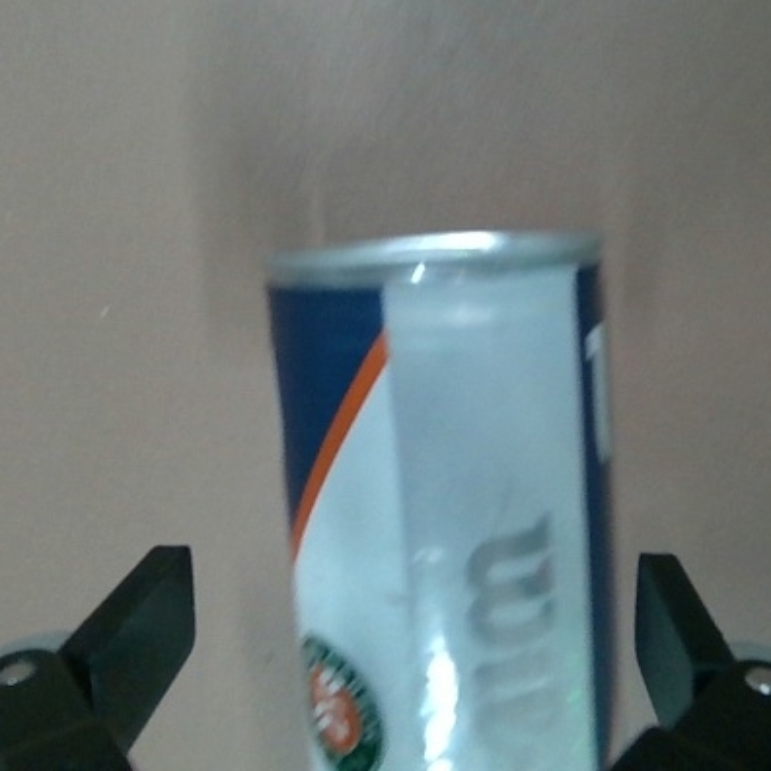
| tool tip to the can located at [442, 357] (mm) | 62 |
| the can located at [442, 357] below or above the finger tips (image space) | above |
